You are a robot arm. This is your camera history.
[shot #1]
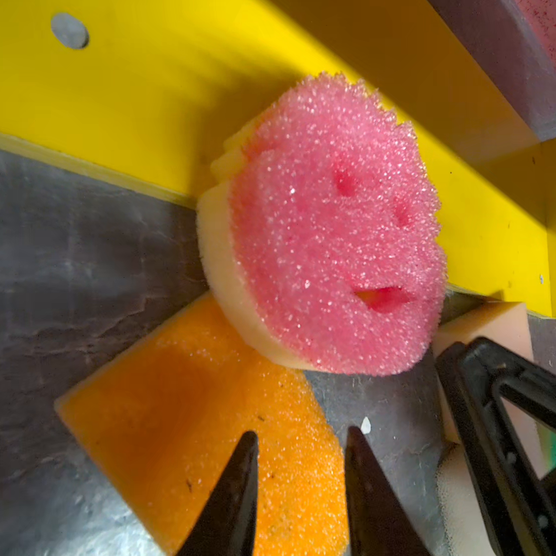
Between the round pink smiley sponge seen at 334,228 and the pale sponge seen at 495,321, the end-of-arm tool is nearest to the round pink smiley sponge.
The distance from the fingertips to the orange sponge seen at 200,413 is 4 cm.
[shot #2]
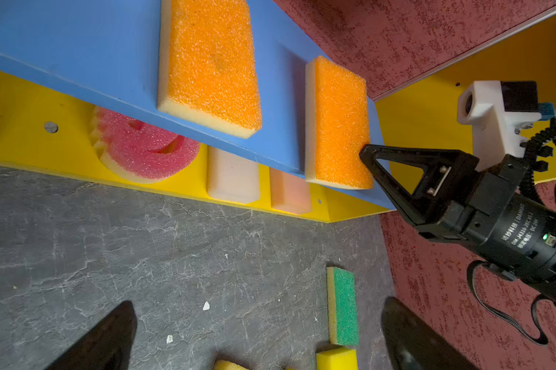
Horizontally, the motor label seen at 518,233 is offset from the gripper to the right.
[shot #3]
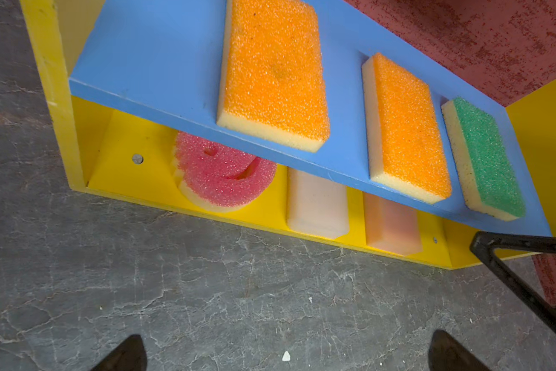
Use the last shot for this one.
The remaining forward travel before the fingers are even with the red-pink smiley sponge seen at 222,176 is 18 cm.
